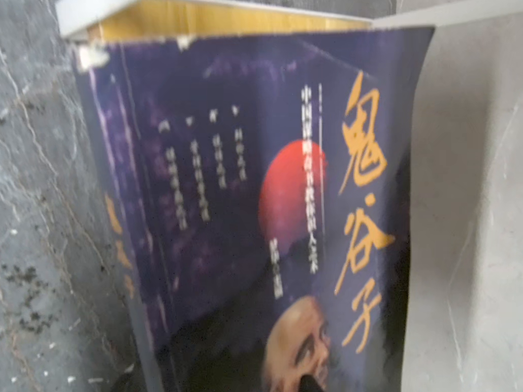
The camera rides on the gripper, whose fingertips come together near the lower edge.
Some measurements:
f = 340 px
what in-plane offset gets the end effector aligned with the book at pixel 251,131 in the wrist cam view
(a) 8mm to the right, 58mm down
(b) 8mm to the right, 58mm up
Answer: b
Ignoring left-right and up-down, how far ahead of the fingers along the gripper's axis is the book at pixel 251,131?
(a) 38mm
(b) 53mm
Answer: a
